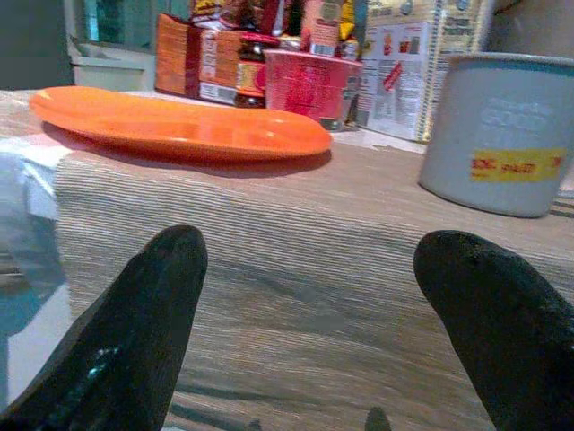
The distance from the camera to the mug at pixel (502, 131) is 19 cm.
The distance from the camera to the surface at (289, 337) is 19 cm.
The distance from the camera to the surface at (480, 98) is 19 cm.
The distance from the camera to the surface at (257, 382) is 21 cm.
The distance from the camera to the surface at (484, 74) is 19 cm.
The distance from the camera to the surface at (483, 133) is 19 cm.
